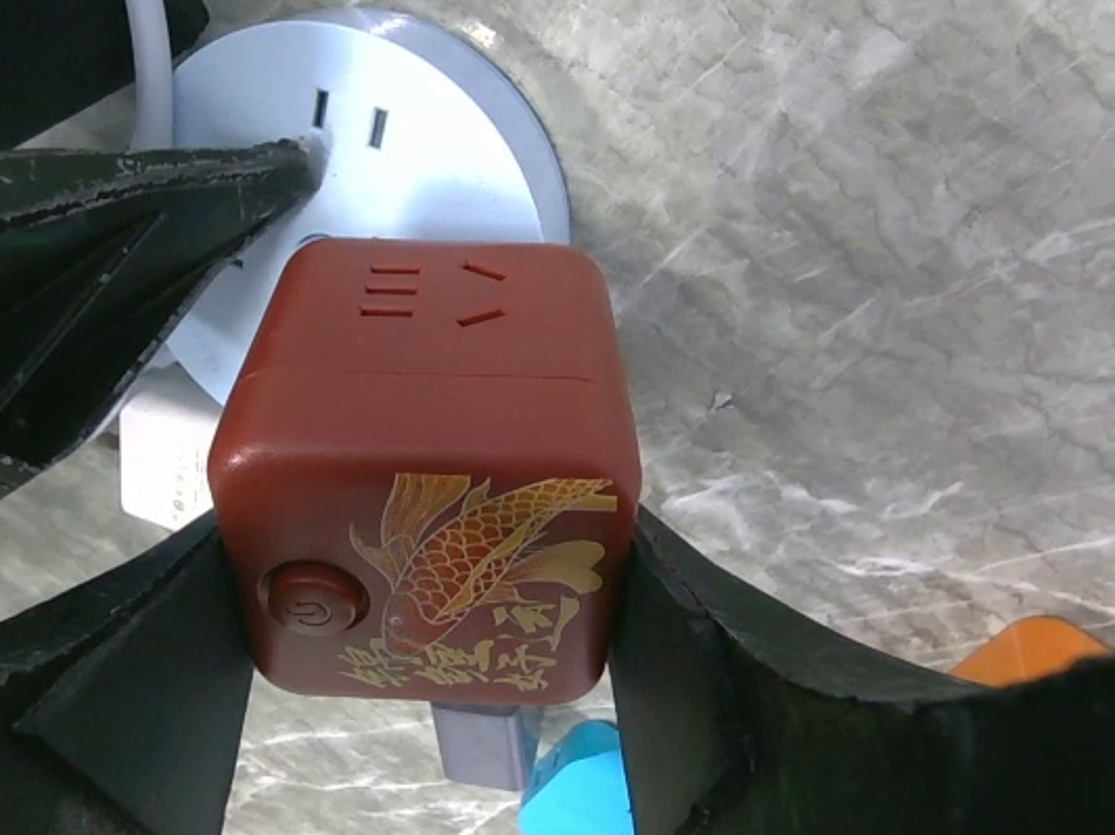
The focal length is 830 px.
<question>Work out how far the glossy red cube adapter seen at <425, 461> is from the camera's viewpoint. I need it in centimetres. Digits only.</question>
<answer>10.2</answer>
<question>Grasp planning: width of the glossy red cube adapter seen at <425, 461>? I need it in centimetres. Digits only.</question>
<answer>5.4</answer>
